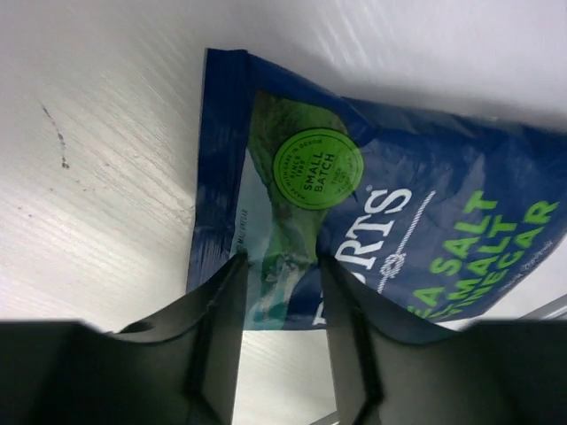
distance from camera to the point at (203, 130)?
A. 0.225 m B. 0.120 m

B. 0.120 m

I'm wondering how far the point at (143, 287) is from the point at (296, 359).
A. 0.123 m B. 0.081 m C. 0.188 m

A. 0.123 m

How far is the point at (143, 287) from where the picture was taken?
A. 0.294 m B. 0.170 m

B. 0.170 m

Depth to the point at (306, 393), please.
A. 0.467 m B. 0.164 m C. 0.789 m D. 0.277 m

D. 0.277 m

